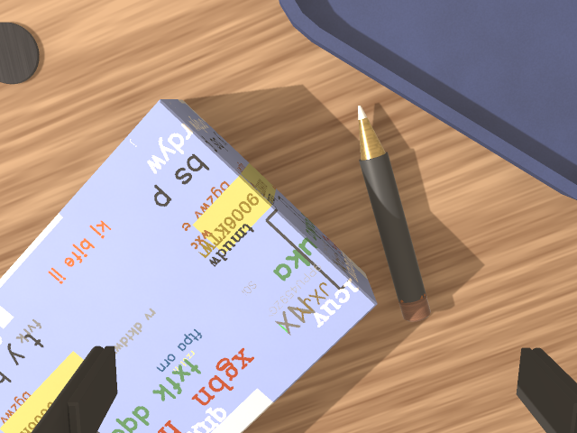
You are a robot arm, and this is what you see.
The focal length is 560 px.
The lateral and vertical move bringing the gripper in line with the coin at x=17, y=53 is 12.0 cm left and 8.0 cm up.
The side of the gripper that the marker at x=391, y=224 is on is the right.
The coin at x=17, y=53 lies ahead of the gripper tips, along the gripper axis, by 12.9 cm.
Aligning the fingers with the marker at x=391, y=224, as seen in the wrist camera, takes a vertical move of 0.9 cm up.
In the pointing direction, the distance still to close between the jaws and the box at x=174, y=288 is 8.6 cm.
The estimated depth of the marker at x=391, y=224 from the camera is 24.0 cm.
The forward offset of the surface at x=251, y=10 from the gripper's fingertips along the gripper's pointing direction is 12.8 cm.
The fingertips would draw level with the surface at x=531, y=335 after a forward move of 12.2 cm.
